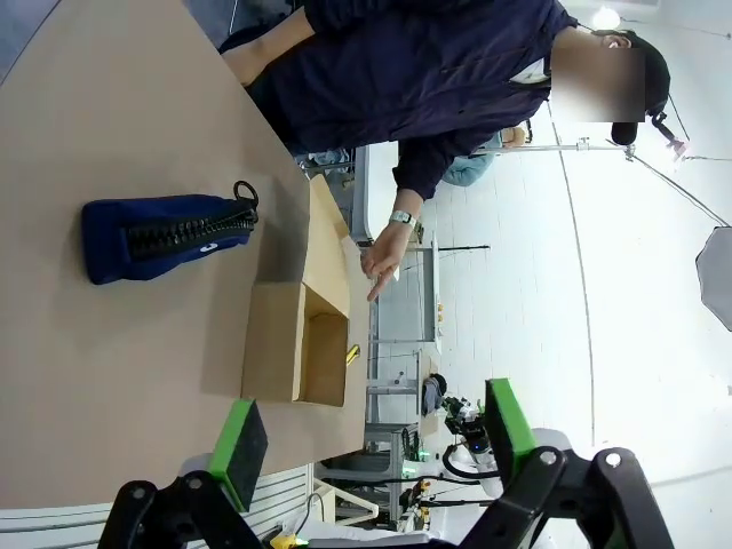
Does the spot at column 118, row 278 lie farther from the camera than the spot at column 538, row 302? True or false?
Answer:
false
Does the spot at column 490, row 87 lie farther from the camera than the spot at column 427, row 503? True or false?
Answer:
false
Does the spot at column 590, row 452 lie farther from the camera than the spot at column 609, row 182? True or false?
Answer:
false
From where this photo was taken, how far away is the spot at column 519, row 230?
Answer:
approx. 4.52 m
